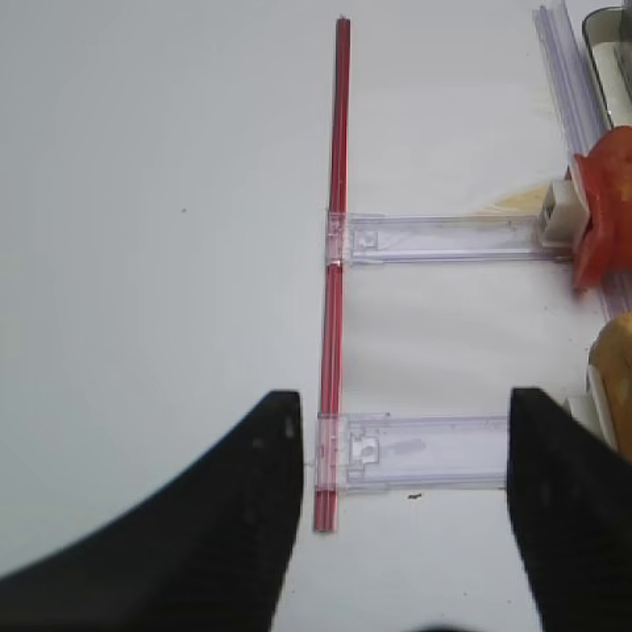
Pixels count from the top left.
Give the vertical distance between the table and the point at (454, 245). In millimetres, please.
0

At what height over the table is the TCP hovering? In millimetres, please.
210

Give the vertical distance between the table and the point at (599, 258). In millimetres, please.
37

